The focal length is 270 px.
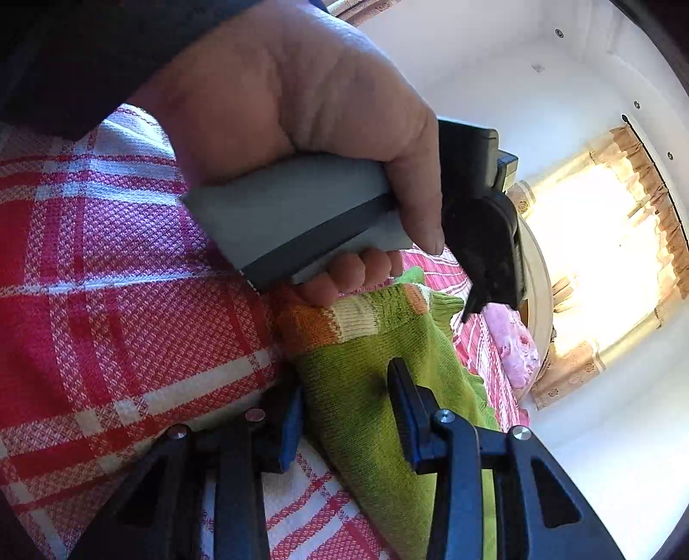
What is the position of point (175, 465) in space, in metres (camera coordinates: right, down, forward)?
(-0.042, 0.041, 0.044)

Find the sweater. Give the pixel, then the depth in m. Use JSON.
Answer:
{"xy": [366, 413], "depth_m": 0.098}

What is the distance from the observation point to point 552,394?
1373 millimetres

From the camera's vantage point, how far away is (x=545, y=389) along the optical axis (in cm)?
140.8

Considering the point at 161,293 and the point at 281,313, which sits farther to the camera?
the point at 281,313

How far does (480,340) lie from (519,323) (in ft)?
2.682

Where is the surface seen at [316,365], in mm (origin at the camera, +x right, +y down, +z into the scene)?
(-12, 26, 98)

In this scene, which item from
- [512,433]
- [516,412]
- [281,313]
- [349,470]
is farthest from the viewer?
[516,412]

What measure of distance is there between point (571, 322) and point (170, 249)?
205.7 cm

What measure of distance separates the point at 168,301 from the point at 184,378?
0.092 ft

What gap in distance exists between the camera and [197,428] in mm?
63

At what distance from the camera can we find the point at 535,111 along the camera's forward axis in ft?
4.160

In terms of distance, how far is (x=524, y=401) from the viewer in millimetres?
1487

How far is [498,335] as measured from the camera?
1.178 meters

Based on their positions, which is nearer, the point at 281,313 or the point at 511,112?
the point at 281,313

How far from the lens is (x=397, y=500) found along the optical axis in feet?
0.272

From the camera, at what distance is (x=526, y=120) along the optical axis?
1.326 metres

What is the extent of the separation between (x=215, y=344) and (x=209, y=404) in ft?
0.069
